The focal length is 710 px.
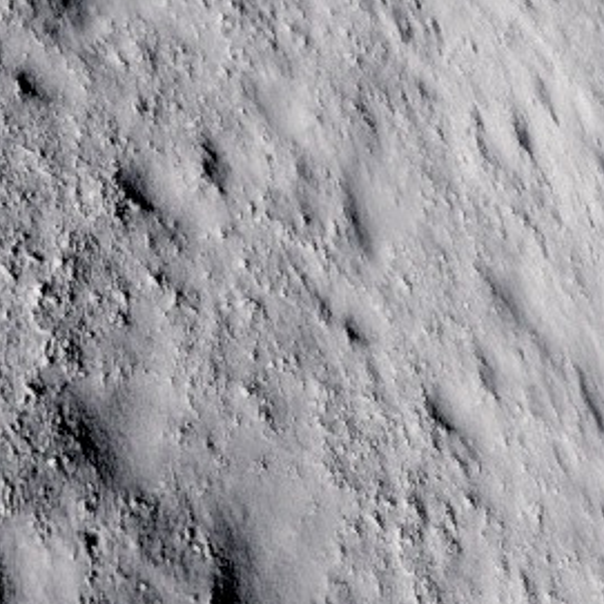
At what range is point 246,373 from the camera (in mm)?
6880

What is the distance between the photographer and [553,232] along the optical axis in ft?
35.0

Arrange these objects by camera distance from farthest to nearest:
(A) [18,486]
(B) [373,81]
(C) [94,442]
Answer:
(B) [373,81] > (C) [94,442] > (A) [18,486]

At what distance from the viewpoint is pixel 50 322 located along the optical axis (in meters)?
5.79

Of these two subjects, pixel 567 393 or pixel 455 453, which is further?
pixel 567 393

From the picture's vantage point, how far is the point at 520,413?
9086 millimetres

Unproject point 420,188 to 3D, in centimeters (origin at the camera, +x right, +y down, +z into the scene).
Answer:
(154, -152, 926)

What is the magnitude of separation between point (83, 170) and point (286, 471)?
10.7 feet

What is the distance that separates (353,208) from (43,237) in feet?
12.3

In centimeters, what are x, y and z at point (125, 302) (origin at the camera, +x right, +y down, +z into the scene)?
(-153, -4, 627)

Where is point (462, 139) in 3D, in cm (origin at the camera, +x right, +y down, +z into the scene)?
(232, -239, 1015)

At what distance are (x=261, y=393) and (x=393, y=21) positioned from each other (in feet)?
20.2

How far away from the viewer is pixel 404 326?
8.35m

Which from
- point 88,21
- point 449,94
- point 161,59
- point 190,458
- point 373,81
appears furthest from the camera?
point 449,94

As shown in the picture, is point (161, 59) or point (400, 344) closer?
point (161, 59)

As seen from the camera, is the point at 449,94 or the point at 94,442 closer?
the point at 94,442

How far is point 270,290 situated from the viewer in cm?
734

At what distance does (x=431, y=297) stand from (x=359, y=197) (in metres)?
1.46

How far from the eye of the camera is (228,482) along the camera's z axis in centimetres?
647

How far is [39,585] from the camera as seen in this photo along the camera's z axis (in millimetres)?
5328

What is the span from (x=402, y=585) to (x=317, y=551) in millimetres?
1016

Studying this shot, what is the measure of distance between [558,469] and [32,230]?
668cm

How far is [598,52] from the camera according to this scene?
1302 centimetres
